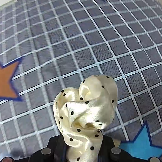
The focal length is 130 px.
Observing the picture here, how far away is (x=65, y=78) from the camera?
0.812 feet

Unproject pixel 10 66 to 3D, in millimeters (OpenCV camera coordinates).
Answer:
(-159, -35, 263)

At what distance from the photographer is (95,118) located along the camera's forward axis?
3.22 inches

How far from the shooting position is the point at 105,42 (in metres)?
0.27

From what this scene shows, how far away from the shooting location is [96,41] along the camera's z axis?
0.27 m

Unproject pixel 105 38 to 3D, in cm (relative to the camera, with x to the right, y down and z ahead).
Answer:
(5.5, -9.5, 27.5)

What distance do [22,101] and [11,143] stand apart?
0.301ft

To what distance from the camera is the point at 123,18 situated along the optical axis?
0.30 meters

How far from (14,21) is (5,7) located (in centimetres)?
11.8

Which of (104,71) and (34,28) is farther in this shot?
(34,28)

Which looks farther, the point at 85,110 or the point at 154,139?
the point at 154,139

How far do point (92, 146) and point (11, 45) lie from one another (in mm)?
306

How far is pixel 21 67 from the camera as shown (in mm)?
261

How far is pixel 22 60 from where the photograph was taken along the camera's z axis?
266 mm

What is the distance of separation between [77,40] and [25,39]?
129 mm

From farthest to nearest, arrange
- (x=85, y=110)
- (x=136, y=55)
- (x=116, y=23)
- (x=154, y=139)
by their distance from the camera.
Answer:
(x=116, y=23) → (x=136, y=55) → (x=154, y=139) → (x=85, y=110)

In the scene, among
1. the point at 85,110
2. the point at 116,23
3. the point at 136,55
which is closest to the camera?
the point at 85,110

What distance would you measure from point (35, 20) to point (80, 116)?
31.3 cm

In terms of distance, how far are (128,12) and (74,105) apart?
1.089 feet

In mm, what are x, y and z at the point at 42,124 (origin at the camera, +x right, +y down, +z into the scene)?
(-72, 80, 221)

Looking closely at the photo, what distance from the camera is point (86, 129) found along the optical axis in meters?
0.08

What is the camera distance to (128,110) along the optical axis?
22.3cm

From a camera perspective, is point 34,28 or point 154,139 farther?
point 34,28
